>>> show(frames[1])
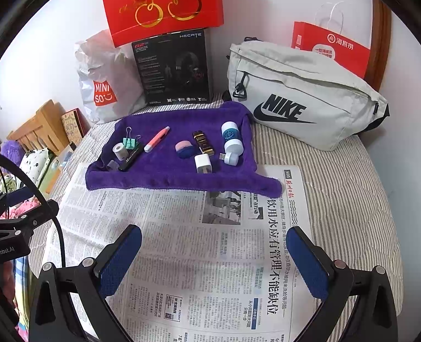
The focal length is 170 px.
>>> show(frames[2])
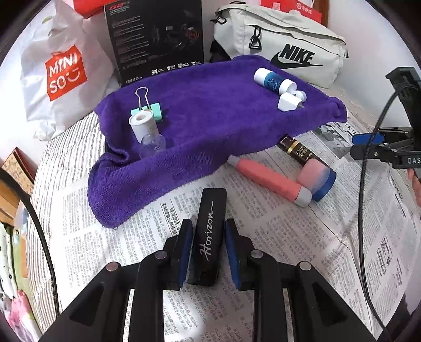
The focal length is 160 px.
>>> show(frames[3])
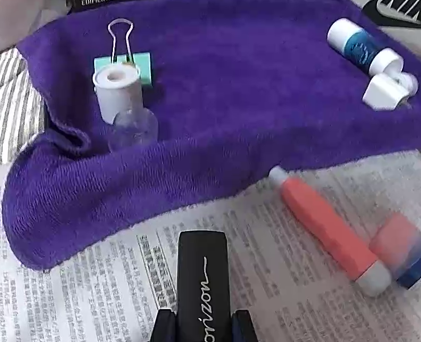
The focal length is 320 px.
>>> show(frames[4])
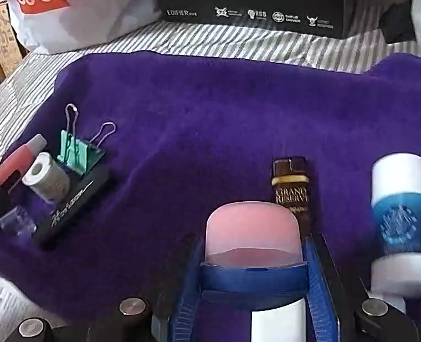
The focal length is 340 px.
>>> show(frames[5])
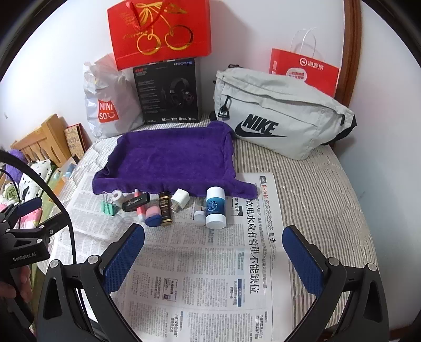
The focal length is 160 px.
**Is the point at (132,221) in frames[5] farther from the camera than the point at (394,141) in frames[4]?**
Yes.

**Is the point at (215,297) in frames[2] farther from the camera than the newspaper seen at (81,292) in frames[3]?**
No.

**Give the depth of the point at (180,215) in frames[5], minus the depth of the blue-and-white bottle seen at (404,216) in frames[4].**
16.2 centimeters.

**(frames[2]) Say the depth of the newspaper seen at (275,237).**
11.8 centimeters.

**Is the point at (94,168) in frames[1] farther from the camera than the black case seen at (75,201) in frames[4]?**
Yes.

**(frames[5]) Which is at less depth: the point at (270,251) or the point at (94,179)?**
The point at (270,251).

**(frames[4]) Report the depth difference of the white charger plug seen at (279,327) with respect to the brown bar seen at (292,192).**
-5.6 centimeters.

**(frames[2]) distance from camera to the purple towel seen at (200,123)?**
19.1 centimeters.

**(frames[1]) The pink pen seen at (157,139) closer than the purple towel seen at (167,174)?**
No.

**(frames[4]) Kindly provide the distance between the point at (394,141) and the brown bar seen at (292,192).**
8.1 centimeters.

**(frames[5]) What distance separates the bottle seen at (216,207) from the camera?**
28.3 centimeters.

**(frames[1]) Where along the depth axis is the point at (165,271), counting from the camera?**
20.6 centimeters.

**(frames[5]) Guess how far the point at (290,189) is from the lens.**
34.4 centimeters.

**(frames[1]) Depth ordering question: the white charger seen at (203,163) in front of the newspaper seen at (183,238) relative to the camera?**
No.

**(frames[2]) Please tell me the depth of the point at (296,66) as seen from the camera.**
27.2 centimeters.

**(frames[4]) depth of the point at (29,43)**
41.4 centimeters.

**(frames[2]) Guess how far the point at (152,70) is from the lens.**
29.5 centimeters.

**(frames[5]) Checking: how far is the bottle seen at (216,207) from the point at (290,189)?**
18.5 centimeters.

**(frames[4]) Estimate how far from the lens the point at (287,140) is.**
23.4 centimeters.

